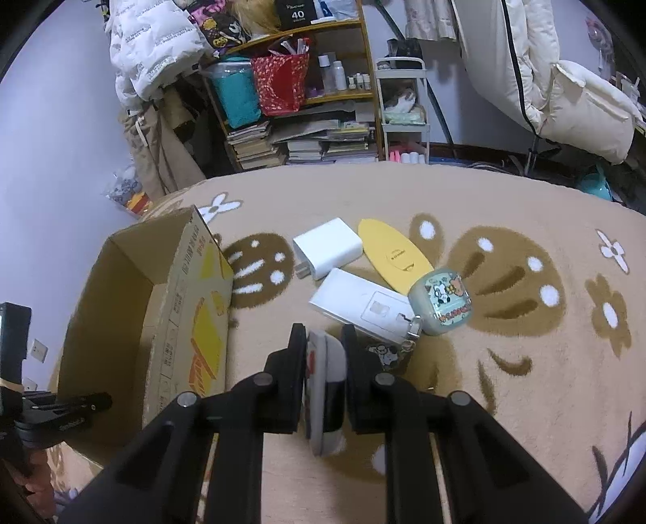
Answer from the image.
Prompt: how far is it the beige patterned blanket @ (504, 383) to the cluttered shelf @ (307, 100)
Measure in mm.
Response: 1038

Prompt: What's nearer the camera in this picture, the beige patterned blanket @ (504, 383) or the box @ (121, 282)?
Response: beige patterned blanket

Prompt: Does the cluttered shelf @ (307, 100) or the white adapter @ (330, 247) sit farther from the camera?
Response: cluttered shelf

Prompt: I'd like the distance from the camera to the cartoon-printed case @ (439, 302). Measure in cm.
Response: 19.0

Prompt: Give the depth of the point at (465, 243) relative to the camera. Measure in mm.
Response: 261

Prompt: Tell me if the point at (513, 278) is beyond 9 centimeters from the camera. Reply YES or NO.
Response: YES.

